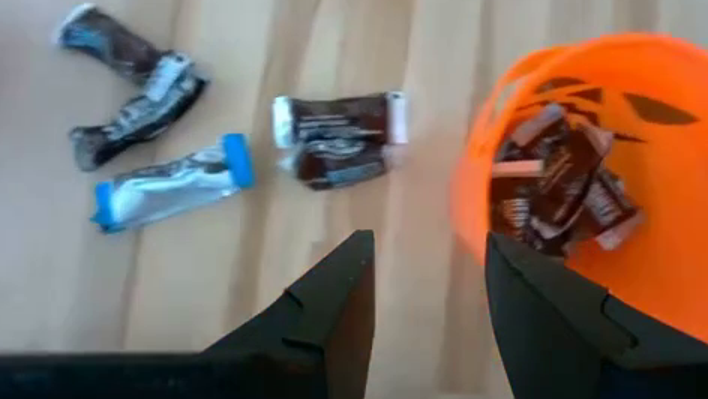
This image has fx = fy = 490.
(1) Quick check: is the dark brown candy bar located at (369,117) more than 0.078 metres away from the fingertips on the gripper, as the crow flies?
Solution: Yep.
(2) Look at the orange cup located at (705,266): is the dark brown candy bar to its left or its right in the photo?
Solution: Left.
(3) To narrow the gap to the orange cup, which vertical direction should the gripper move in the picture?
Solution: Down.
